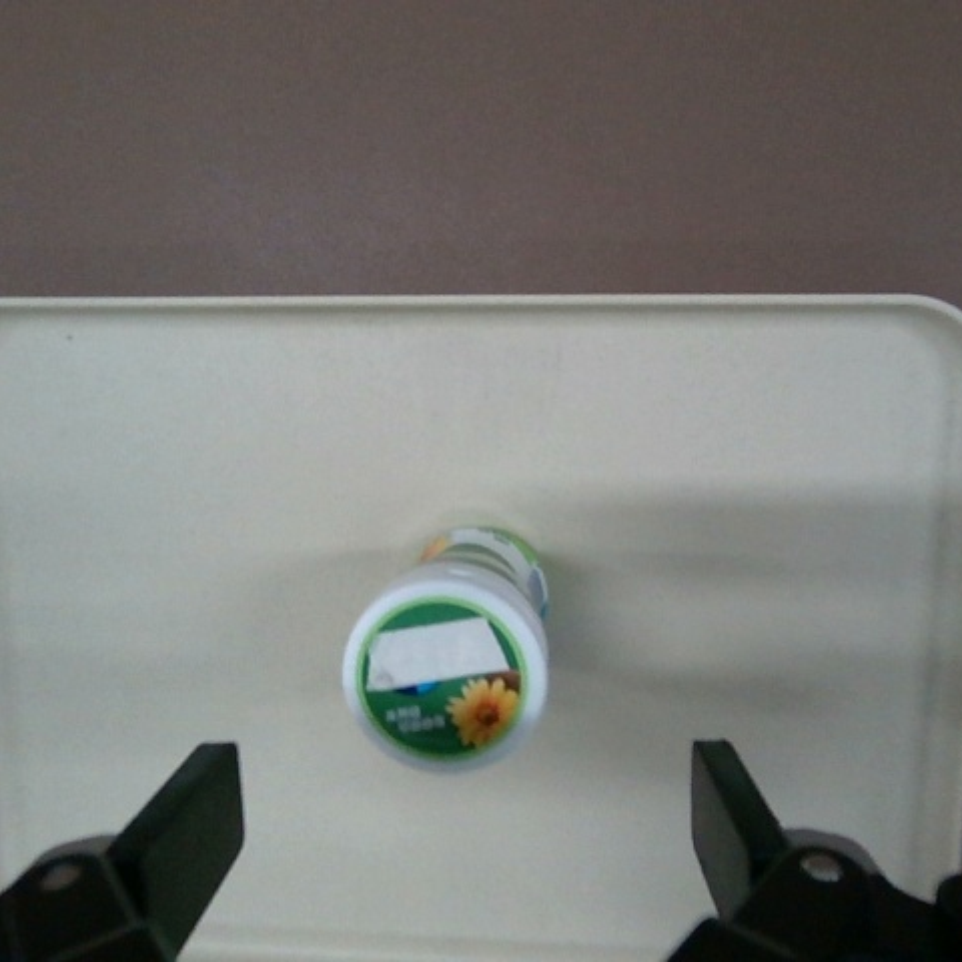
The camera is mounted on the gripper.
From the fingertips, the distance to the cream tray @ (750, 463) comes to 16.5 centimeters.
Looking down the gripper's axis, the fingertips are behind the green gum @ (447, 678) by 4.9 centimeters.
